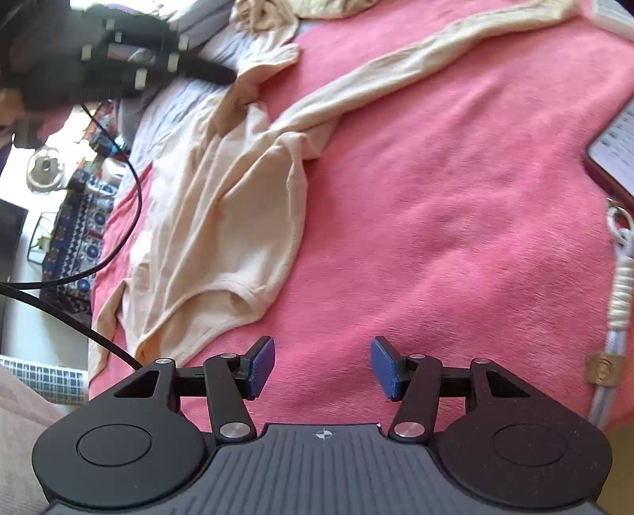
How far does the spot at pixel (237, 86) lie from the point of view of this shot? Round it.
31 cm

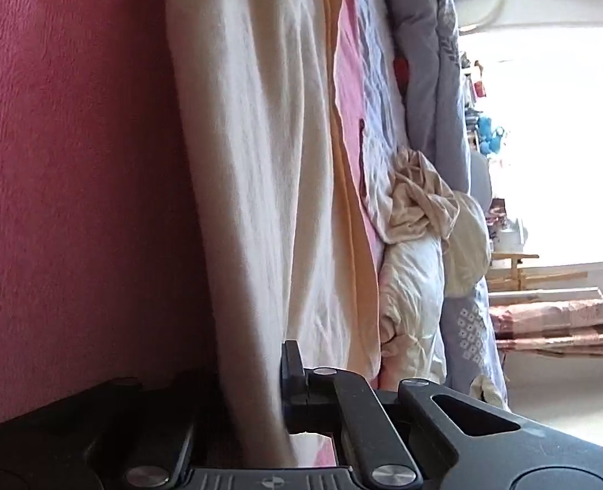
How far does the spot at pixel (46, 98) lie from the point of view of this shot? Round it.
8 cm

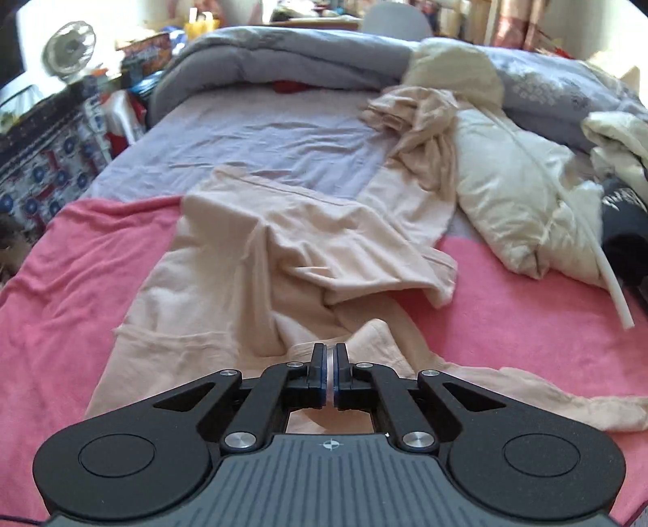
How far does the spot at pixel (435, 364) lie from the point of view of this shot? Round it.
26 cm

